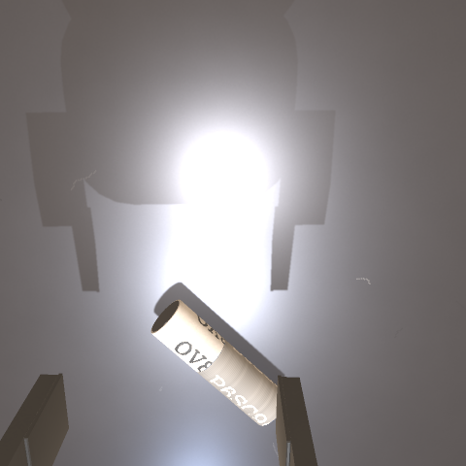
For the fingers to point straight at the point at (219, 57), how much horizontal and vertical travel is needed?
a) right: 1.5 centimeters and down: 11.0 centimeters b) right: 1.5 centimeters and up: 11.0 centimeters
b) right: 1.5 centimeters and up: 11.0 centimeters
Is the battery located at (216, 361) still farther away than 8 centimeters along the line the tool tip is pointing?
a) No b) Yes
a) No
How do I reposition the tool tip sideways and up or down so it's aimed at the point at (412, 258)?
a) right: 9.6 centimeters and up: 3.0 centimeters b) right: 9.6 centimeters and down: 3.0 centimeters c) left: 9.6 centimeters and down: 3.0 centimeters d) left: 9.6 centimeters and up: 3.0 centimeters
a) right: 9.6 centimeters and up: 3.0 centimeters
